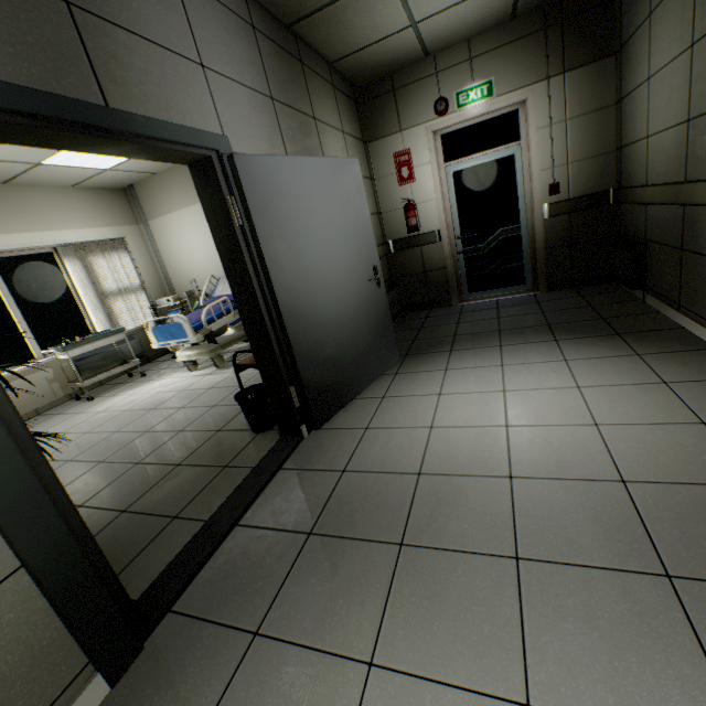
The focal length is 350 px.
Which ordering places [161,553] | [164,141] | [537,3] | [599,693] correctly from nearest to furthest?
[599,693] → [164,141] → [161,553] → [537,3]

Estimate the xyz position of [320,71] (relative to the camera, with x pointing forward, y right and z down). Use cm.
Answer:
(386, -36, -308)

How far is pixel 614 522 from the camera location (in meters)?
1.53

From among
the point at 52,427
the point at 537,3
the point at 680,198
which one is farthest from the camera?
the point at 52,427

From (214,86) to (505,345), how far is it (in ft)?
10.6

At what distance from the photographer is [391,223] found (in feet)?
18.0

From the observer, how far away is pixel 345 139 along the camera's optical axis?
436 cm

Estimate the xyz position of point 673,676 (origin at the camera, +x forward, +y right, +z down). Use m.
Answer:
(1.03, 0.94, 0.95)

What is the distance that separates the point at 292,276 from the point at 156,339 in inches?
136

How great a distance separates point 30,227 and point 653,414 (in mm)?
7940

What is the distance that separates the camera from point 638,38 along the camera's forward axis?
11.1 feet

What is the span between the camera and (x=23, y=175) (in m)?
5.07

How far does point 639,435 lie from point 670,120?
2821 mm

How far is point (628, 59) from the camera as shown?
365cm

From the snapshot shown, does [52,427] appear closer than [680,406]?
No

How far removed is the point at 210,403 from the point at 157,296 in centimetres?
449

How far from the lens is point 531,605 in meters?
1.30

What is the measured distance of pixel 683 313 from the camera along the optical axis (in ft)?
10.1

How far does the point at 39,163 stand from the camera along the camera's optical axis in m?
4.83

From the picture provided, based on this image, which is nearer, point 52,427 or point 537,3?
point 537,3

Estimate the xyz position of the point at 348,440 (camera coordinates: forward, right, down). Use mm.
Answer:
(2635, -37, 655)

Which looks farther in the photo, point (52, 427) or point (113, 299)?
point (113, 299)

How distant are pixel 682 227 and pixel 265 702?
13.7 feet
